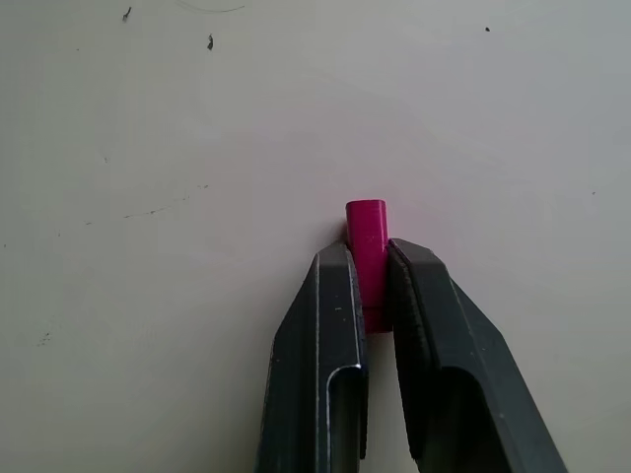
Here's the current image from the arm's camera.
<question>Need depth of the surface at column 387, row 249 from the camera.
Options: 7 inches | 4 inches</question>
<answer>4 inches</answer>
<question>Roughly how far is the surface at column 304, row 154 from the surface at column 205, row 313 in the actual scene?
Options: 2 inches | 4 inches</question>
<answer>2 inches</answer>
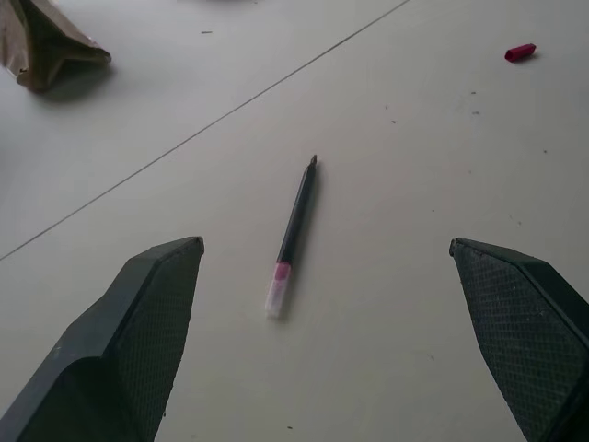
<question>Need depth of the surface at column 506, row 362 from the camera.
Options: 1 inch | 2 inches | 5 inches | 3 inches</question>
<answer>3 inches</answer>
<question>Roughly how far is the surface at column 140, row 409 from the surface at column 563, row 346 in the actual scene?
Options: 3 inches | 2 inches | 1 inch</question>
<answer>3 inches</answer>
